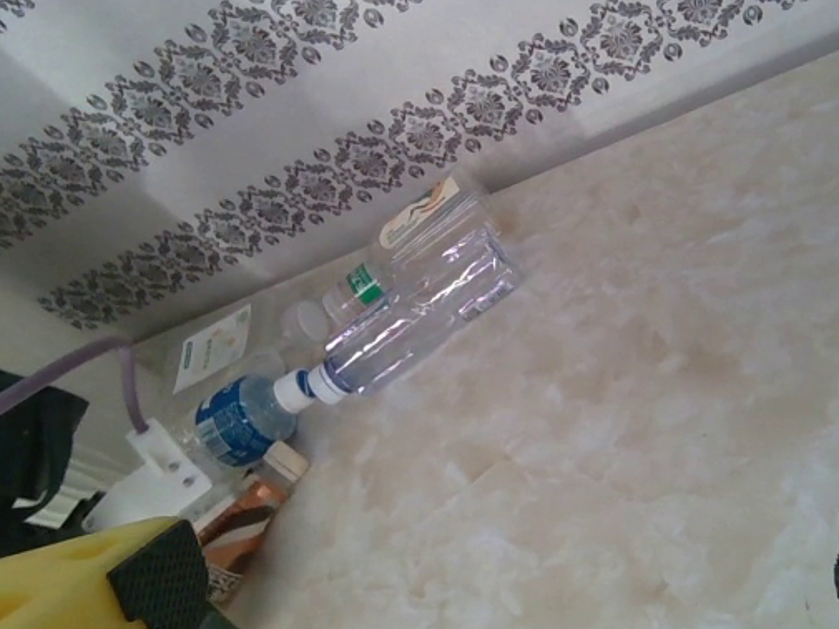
- the white label near [421, 211] horizontal side vs hand: Left
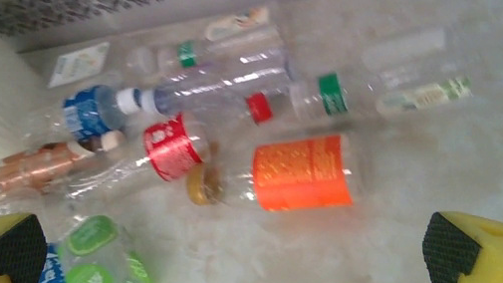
- the orange-label bottle near [298, 174] horizontal side vs hand: Right
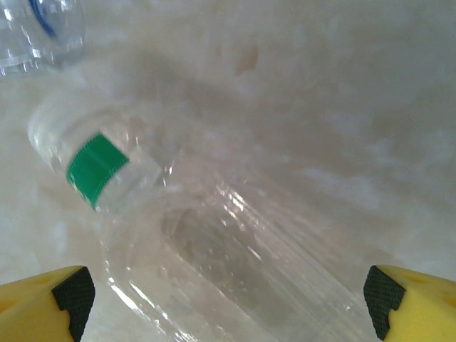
- the green label near [97, 162] horizontal side vs hand: Left
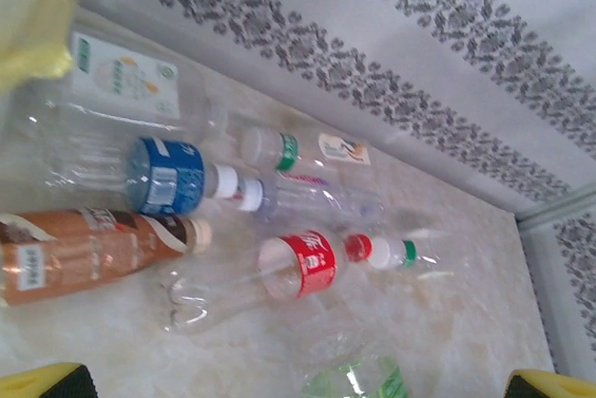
- the white bottle cap near [228, 176] horizontal side vs hand: Left
